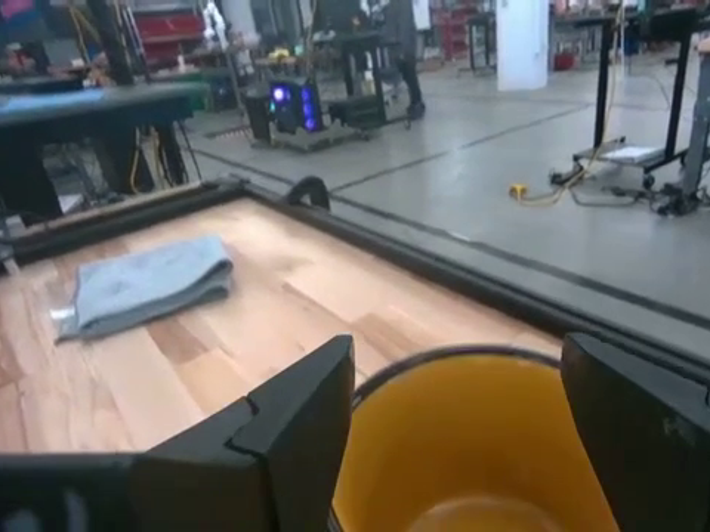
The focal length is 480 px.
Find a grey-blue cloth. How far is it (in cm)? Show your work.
Pixel: (136, 287)
Endpoints: (72, 305), (232, 265)
Span in the image = √((232 - 72)² + (305 - 265)²) = 165 px
Real span ≈ 15.6 cm
Depth = focal length · real span / span in the image = 480 · 15.6 / 165 = 45.4 cm
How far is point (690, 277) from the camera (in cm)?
201.4
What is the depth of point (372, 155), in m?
4.185
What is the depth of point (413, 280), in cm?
47.0
